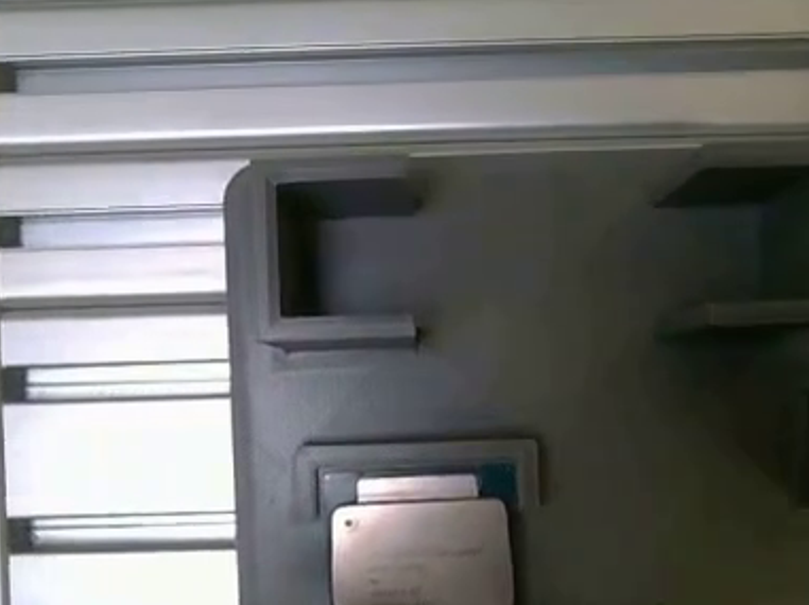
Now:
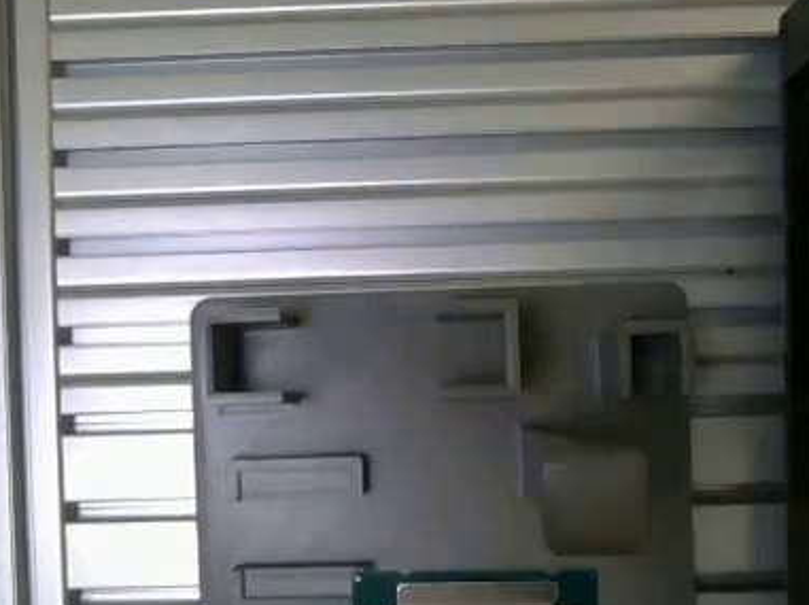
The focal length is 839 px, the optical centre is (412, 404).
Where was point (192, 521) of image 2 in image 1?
[227, 550]
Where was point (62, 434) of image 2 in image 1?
[3, 399]
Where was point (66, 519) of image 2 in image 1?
[11, 543]
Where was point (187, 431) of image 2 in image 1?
[220, 397]
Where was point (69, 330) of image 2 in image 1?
[14, 222]
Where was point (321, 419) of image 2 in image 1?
[452, 378]
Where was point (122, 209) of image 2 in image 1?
[107, 12]
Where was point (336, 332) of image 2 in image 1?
[483, 223]
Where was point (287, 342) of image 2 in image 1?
[398, 241]
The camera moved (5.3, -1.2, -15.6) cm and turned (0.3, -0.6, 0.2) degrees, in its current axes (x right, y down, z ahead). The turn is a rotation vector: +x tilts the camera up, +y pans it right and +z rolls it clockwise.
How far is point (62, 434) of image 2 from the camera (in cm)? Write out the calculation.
In image 1: (3, 399)
Lens distortion: small
Corrected for the turn = (3, 399) rotated by (-0.3, 0.6, -0.2) degrees = (14, 405)
Shift in x = 14 - 62 = -48 px
Pixels from centre = 14 - 412 = -398 px
Depth = (focal length * move right - pixels from centre * move ahead) / shift = (839 * 5.3 - (-398) * (-15.6)) / (-48) = (4446.7 - 6208.8) / (-48) = -1762.1 / (-48) = 36.7 cm
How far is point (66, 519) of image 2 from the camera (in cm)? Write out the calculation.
In image 1: (11, 543)
Lens distortion: small
Corrected for the turn = (11, 543) rotated by (-0.3, 0.6, -0.2) degrees = (22, 548)
Shift in x = 22 - 66 = -44 px
Pixels from centre = 22 - 412 = -390 px
Depth = (focal length * move right - pixels from centre * move ahead) / shift = (839 * 5.3 - (-390) * (-15.6)) / (-44) = (4446.7 - 6084) / (-44) = -1637.3 / (-44) = 37.2 cm
